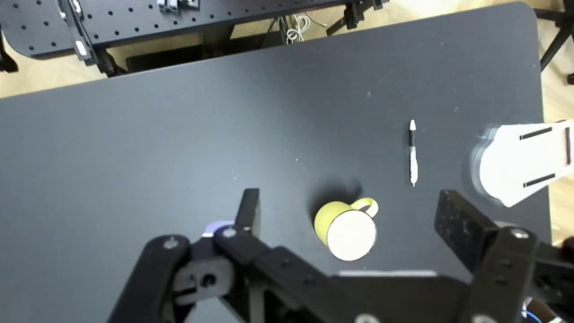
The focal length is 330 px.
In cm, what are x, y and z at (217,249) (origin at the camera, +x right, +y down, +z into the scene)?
(-2.4, 2.9, 11.1)

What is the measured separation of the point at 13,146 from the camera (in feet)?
1.65

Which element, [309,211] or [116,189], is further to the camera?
[309,211]

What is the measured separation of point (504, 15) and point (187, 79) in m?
0.68

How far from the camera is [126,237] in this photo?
1.841 ft

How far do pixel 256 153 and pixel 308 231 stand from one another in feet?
0.61

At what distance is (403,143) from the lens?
0.68 meters

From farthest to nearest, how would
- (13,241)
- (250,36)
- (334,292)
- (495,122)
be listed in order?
(250,36)
(495,122)
(13,241)
(334,292)

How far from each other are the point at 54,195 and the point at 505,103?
0.90 m

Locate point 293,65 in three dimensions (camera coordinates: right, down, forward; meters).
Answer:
(0.009, -0.179, 0.601)

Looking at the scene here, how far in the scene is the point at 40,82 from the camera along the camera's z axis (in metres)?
1.17

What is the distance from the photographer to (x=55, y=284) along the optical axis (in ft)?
1.78

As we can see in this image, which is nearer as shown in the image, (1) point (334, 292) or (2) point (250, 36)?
(1) point (334, 292)

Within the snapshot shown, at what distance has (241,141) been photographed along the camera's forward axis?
59.2 cm

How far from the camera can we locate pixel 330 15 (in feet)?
4.49

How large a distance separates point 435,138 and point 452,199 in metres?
0.61

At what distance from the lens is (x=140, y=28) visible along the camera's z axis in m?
0.53

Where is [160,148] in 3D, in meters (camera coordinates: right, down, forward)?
(-0.218, -0.026, 0.558)

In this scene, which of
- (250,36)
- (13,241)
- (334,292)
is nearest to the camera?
(334,292)

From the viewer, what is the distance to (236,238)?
11.2 centimetres

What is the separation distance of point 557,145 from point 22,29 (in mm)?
1071

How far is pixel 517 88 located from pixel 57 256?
3.187 ft

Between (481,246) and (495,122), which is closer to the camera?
(481,246)
